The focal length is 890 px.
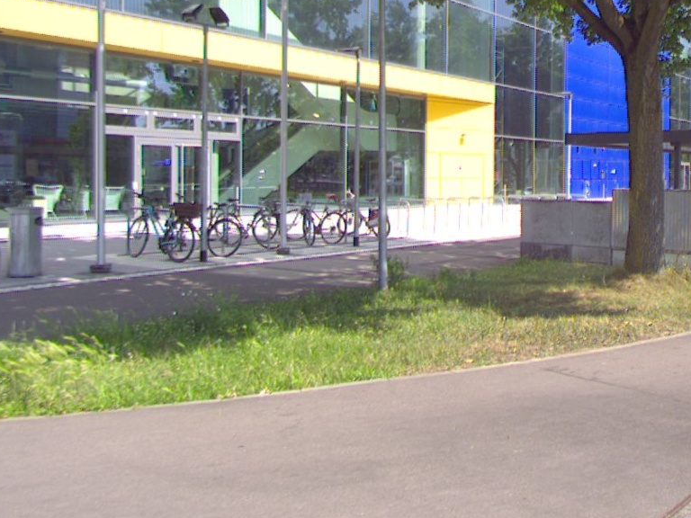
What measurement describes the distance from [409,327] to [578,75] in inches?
1559

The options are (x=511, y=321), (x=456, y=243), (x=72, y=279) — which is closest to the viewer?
(x=511, y=321)

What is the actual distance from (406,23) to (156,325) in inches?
2010

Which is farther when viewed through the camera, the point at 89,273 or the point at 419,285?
the point at 89,273

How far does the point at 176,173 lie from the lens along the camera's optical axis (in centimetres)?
2627

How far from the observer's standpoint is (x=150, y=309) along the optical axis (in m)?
10.8

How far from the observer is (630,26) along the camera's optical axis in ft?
35.7

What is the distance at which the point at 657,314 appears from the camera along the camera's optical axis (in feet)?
29.3

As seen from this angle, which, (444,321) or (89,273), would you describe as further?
(89,273)

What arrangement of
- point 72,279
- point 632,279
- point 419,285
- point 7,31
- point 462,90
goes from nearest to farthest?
point 632,279 < point 419,285 < point 72,279 < point 7,31 < point 462,90

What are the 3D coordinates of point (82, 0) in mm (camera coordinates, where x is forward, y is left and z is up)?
(22399, 6279, 6055)

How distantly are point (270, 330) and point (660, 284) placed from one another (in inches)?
197

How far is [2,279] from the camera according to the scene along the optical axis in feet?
44.4

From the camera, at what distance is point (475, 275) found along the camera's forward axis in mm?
13420

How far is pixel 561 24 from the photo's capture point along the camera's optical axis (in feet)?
53.3

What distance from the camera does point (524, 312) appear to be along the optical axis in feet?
31.1

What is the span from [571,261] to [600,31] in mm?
5477

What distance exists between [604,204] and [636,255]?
15.6 ft

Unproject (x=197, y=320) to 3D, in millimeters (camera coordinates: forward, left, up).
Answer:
(9161, 1411, -566)

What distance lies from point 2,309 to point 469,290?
5452 mm

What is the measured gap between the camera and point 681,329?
314 inches

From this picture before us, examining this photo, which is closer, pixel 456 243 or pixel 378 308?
pixel 378 308

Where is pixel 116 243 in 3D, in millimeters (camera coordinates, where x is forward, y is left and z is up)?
(18613, 4445, 333)
